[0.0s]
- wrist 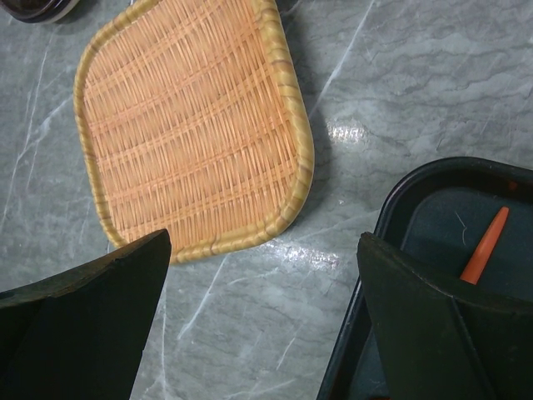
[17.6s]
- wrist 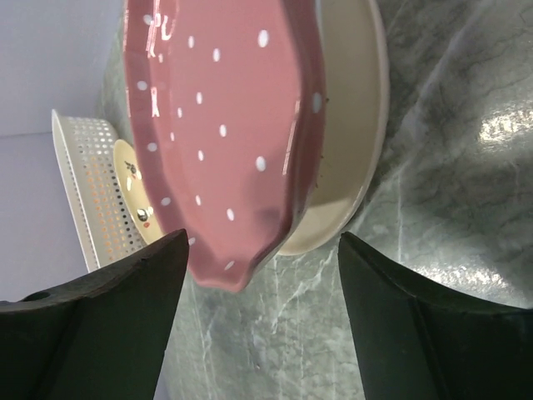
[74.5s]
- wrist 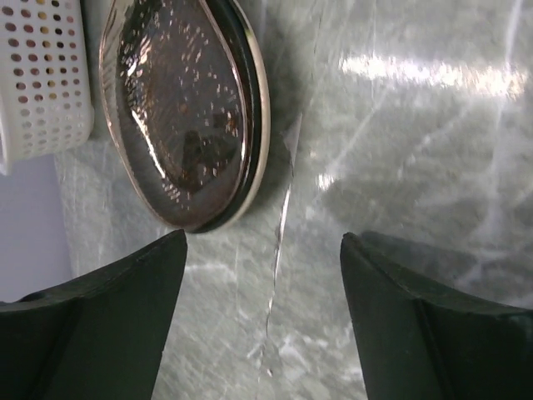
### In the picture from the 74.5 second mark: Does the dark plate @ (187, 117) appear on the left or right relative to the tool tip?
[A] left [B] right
[A]

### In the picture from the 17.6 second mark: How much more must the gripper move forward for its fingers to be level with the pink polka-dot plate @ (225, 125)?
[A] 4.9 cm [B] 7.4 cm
[A]

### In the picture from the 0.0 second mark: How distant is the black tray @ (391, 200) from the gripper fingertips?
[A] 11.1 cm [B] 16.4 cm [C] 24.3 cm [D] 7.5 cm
[D]

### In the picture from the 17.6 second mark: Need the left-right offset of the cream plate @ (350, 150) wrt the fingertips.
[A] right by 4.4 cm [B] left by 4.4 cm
[A]

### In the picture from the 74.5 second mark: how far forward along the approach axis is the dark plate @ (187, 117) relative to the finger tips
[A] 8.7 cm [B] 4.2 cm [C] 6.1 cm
[A]

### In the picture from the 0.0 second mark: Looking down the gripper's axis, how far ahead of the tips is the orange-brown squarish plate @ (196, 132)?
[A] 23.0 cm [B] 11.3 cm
[B]

